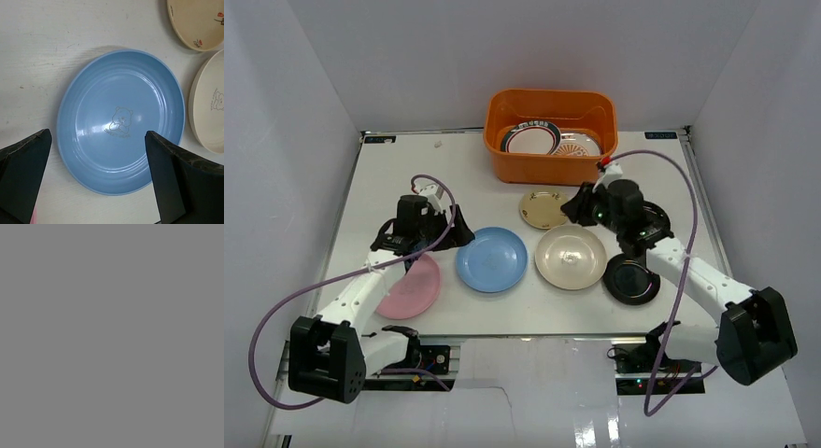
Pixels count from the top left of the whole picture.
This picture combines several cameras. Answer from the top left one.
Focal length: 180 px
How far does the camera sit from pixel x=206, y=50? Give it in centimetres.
31.2 cm
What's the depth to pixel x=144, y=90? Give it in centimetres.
27.8 cm
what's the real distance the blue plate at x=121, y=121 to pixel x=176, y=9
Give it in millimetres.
192 mm
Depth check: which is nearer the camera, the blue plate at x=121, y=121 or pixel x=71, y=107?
pixel x=71, y=107
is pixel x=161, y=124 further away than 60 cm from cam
no
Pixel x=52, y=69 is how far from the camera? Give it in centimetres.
21.9 cm
